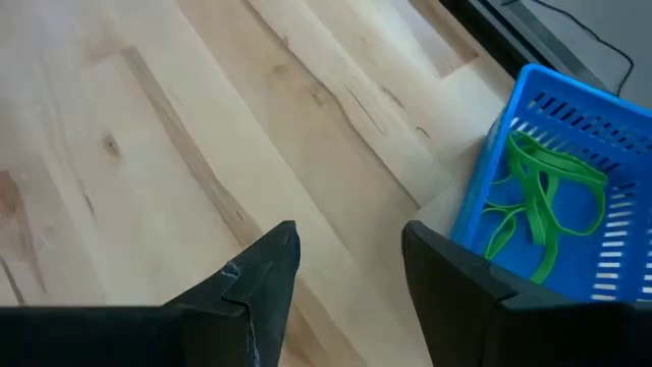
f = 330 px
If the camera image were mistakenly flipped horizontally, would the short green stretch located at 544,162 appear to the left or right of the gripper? left
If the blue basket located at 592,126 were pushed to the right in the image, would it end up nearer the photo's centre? no
